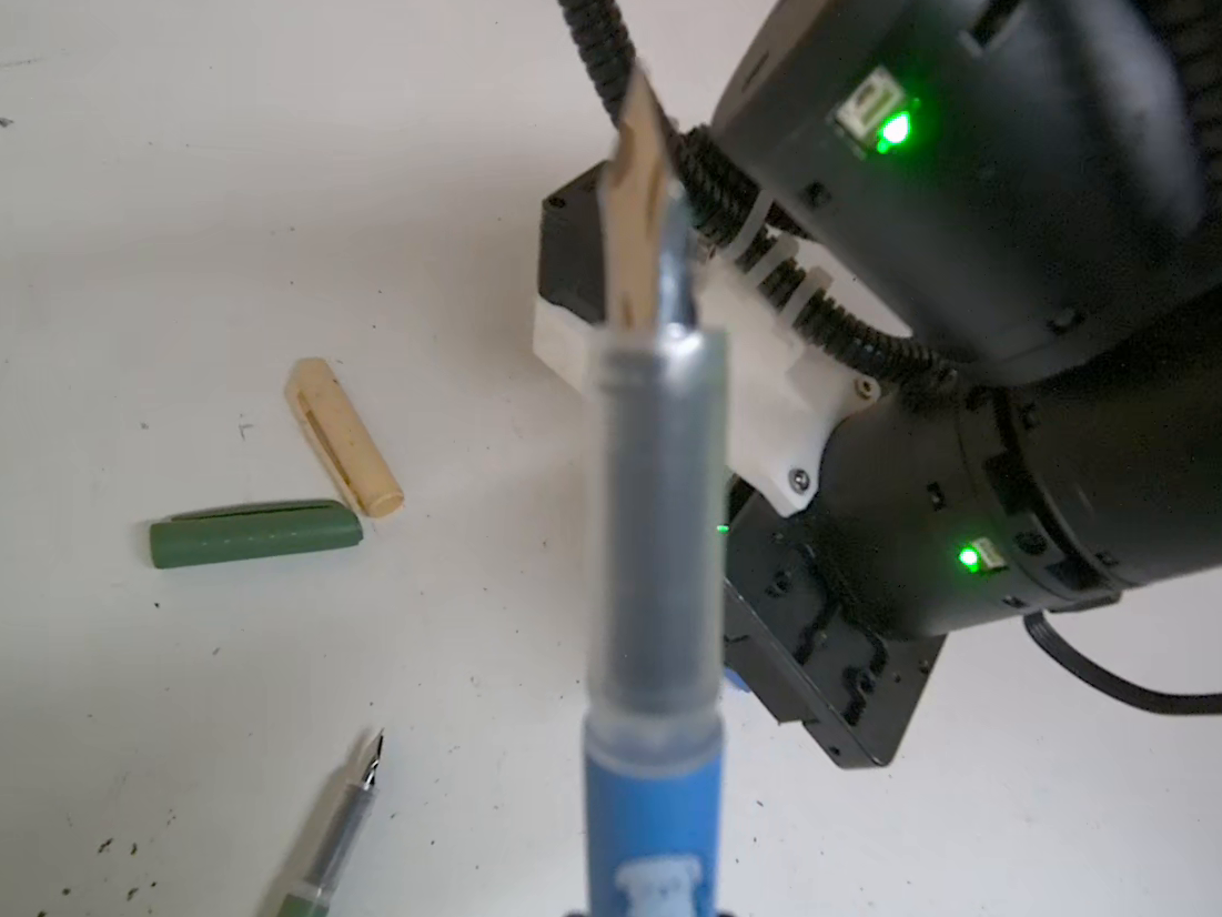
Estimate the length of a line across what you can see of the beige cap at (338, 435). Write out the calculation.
Actual size: about 6.3 cm
Edge pixels: (297, 363), (384, 517)
Size in the image = sqrt((384 - 297)^2 + (517 - 363)^2) = 177 px
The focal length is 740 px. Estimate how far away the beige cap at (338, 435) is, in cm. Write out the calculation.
Depth = focal length * actual size / size in the image = 740 * 6.3 / 177 = 26.3 cm
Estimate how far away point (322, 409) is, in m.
0.255
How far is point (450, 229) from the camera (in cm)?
31.9
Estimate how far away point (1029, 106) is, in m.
0.089
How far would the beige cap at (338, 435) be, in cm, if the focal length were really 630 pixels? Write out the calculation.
Depth = focal length * actual size / size in the image = 630 * 6.3 / 177 = 22.4 cm
